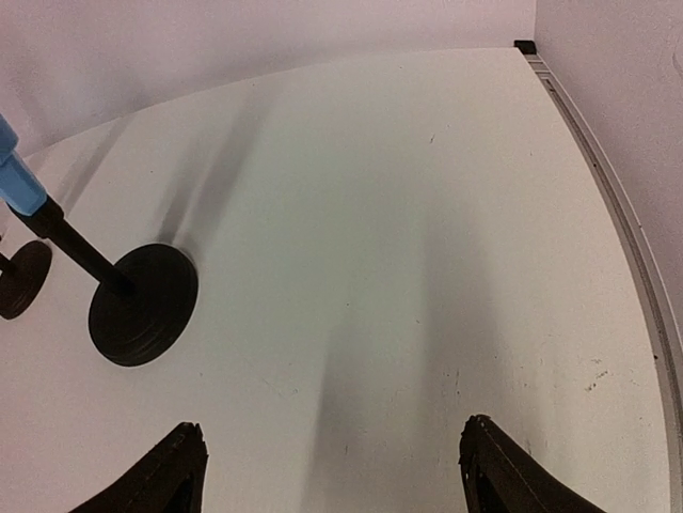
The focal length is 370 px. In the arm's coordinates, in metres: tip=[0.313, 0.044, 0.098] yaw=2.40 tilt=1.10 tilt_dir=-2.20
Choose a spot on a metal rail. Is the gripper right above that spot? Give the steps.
Metal rail: at (630, 247)
Where the gripper would land: (376, 465)
Gap right in the picture ≈ 0.205 m
Gap up in the picture ≈ 0.114 m
Picture right, in the arm's axes = (cos(yaw), sin(yaw)) = (cos(2.40), sin(2.40)) = (-0.737, 0.675)
Picture up, in the arm's axes = (-sin(yaw), cos(yaw)) = (-0.675, -0.737)
Move = gap right × picture right + gap up × picture up = 0.205 × (-0.737, 0.675) + 0.114 × (-0.675, -0.737) = (-0.228, 0.054) m
Target = tip + move = (0.313, 0.044) + (-0.228, 0.054) = (0.085, 0.098) m
Length of the move = √((-0.228)² + 0.054²) = 0.234 m
Lined up (within 0.02 m)? 0.234 ≥ 0.02, so no
